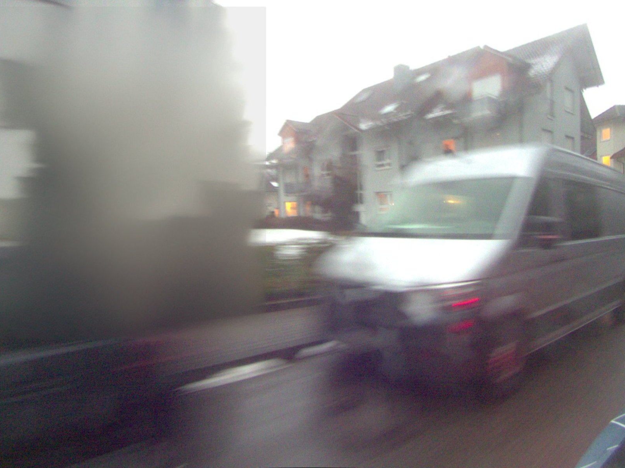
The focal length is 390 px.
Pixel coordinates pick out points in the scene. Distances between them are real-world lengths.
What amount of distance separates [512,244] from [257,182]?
40.7 metres

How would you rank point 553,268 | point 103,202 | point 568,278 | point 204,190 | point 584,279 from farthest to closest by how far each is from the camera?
point 204,190 → point 103,202 → point 584,279 → point 568,278 → point 553,268

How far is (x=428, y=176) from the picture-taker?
4.91 metres

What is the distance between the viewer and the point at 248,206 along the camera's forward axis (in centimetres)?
3981

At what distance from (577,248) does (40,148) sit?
9.99 metres

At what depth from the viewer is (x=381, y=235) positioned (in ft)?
14.2

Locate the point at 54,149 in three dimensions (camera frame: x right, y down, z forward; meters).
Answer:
(-5.70, -1.79, 8.54)

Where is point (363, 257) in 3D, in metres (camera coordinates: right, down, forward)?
(0.53, 0.23, 4.00)

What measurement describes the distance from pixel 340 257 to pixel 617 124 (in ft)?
160

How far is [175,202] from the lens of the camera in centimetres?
1018

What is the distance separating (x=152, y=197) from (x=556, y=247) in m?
8.80

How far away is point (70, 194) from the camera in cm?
875

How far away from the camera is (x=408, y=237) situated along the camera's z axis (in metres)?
3.99

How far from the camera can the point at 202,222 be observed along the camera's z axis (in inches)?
418

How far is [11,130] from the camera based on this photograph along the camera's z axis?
808cm

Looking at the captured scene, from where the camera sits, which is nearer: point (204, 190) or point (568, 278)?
point (568, 278)

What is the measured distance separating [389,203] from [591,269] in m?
2.59

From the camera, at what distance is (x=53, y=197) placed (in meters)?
8.55

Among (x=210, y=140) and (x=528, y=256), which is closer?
(x=528, y=256)

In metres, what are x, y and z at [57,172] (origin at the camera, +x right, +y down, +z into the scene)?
(-5.64, -1.31, 8.57)

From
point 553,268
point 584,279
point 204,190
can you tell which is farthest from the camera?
point 204,190

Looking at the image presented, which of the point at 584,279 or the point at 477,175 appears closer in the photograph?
the point at 477,175

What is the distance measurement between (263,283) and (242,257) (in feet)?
2.45
